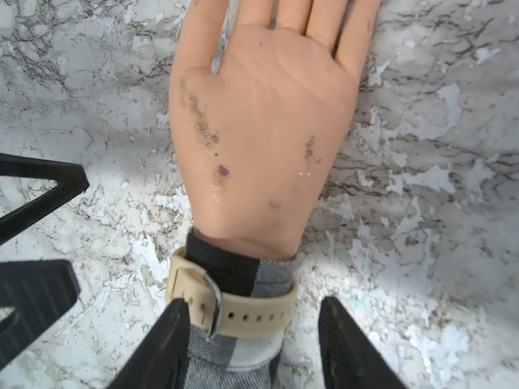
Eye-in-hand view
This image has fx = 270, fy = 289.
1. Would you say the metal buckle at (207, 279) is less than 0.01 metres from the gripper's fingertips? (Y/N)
N.
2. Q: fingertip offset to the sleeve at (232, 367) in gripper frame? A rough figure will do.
0.01 metres left; 0.03 metres down; 0.00 metres back.
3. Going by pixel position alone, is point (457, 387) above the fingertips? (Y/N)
N.
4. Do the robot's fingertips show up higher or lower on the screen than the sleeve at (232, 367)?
Higher.
